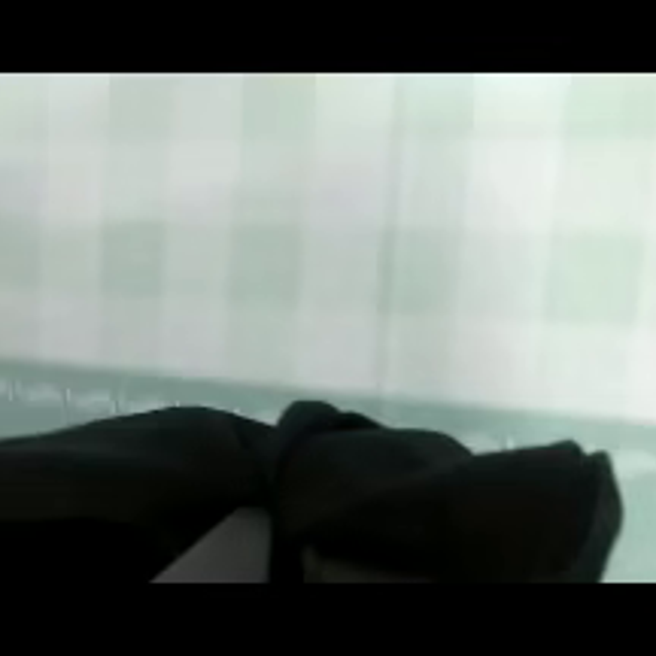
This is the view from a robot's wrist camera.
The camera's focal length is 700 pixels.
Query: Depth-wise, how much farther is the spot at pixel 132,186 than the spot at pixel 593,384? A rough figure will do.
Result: 56 mm
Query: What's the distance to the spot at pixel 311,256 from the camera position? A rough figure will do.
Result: 370 mm
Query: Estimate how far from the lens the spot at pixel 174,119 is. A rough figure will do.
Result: 385 mm
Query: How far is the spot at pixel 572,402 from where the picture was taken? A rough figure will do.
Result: 339 mm
